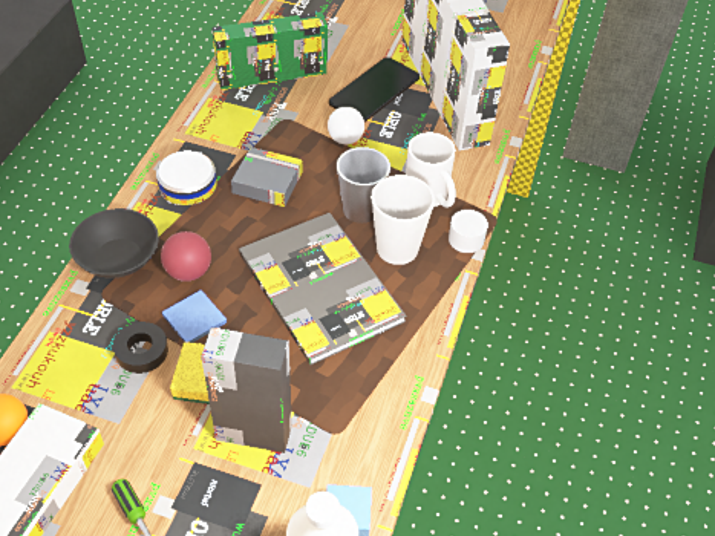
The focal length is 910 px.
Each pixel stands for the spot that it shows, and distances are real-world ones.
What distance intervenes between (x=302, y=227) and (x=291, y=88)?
32.1 cm

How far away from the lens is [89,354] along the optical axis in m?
1.17

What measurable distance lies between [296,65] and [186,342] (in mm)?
563

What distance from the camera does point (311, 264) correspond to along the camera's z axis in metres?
1.25

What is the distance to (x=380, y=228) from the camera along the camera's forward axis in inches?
48.19

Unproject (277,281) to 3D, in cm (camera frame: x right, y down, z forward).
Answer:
(-10.8, 1.7, 123.3)

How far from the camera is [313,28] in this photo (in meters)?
1.45

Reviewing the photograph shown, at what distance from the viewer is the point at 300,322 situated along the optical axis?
1.19 metres

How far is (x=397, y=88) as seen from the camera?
59.22 inches

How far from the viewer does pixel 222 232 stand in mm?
1301

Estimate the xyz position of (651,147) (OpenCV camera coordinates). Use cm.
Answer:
(85.2, -34.9, 265.5)

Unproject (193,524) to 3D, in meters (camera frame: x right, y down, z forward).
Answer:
(-0.185, 0.289, 1.026)

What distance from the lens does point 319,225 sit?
1298 mm

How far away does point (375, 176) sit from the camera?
131.4cm
